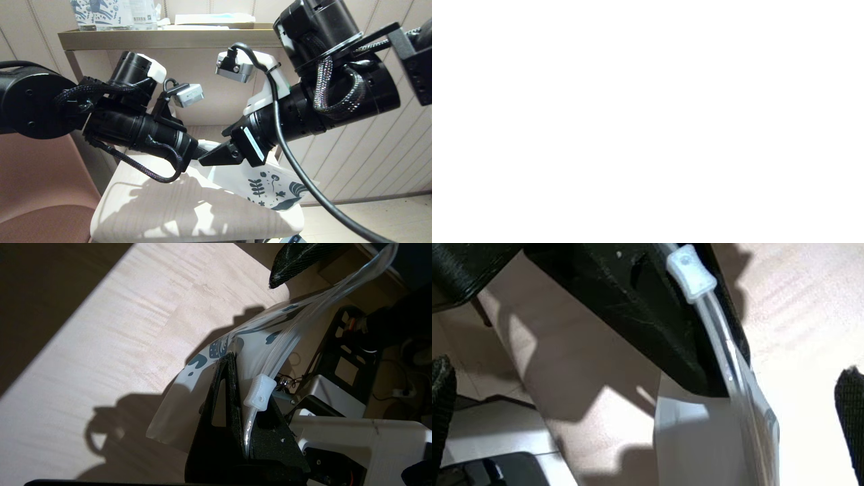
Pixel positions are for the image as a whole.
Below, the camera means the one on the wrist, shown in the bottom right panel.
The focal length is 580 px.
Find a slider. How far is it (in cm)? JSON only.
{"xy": [689, 273], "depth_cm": 15.0}
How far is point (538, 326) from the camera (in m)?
0.326
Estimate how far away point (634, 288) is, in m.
0.155
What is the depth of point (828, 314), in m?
0.305
